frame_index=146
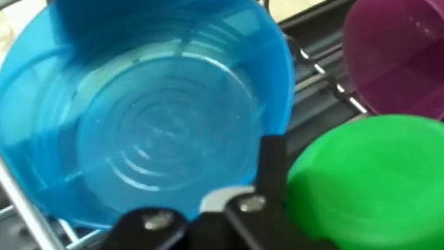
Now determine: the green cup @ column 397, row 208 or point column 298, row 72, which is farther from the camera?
point column 298, row 72
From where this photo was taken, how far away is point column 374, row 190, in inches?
~5.8 in
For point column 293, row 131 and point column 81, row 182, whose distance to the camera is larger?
point column 293, row 131
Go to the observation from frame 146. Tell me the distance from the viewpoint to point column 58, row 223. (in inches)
~10.2 in
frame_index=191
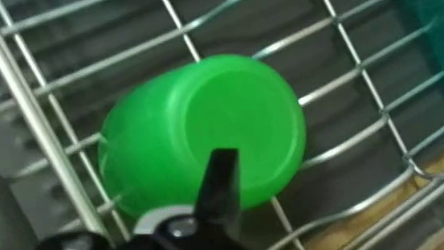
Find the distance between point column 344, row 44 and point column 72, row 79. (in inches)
~6.3 in
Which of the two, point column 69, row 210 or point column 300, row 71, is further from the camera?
point column 300, row 71
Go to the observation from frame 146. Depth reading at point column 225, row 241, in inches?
~4.7 in
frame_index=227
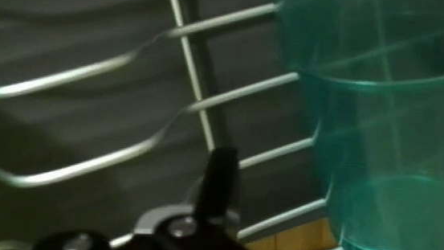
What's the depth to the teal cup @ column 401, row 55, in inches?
~7.1 in
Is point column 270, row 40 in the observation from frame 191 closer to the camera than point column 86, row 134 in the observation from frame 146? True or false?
false
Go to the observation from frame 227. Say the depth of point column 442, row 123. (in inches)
~7.5 in
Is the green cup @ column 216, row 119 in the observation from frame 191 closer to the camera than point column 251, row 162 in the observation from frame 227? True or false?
true
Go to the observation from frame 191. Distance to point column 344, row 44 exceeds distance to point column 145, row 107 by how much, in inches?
~5.1 in
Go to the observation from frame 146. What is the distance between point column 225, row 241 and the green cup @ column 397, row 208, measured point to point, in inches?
~1.9 in
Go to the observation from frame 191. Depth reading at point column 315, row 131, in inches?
~13.5 in
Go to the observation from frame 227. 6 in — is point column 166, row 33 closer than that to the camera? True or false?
false
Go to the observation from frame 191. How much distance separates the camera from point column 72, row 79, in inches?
~12.0 in
